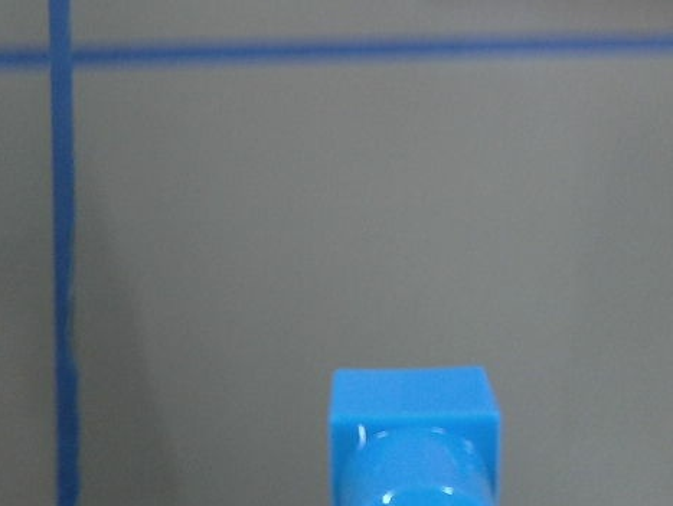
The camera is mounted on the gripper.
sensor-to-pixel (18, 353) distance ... 307 millimeters
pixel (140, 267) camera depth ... 317 millimeters
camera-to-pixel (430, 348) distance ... 331 millimeters
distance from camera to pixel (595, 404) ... 339 millimeters
